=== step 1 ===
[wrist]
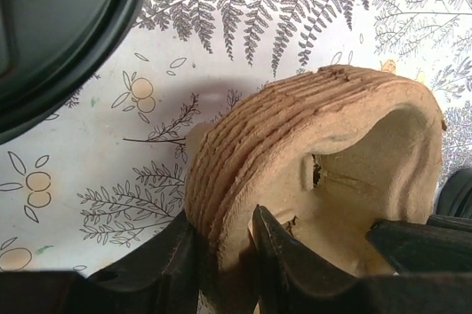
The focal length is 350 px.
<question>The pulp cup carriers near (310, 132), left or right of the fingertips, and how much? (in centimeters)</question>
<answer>About 2.4 centimeters to the right, I think.</answer>
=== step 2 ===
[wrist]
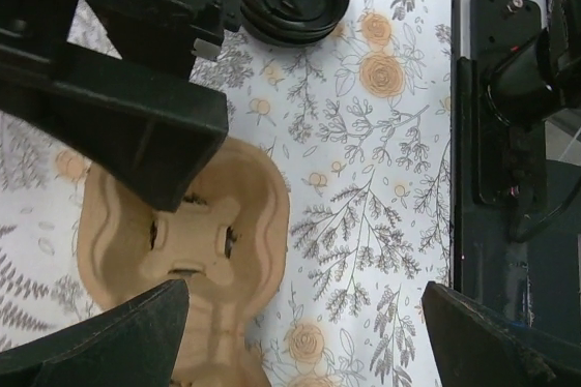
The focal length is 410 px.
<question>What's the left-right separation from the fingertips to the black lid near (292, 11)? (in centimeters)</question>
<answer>Just about 1.3 centimeters to the left.</answer>
